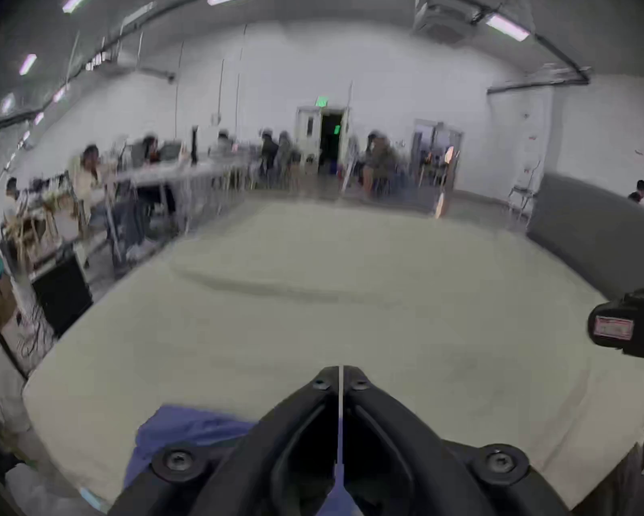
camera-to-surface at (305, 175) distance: 6.7 m
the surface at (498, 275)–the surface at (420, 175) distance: 6.8 m
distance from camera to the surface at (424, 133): 5.9 m
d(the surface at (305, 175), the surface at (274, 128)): 1.8 m
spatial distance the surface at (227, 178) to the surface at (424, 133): 5.7 m
